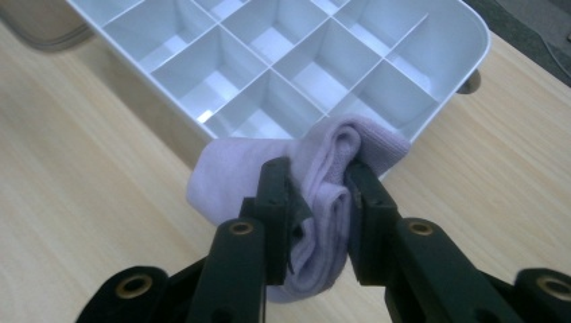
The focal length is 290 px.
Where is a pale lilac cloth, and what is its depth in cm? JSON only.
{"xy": [345, 137], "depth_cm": 9.0}
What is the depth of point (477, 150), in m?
0.30
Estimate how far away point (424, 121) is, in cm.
21.9
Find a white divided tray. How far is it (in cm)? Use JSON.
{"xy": [260, 65], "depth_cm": 25.2}
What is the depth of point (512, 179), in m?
0.29
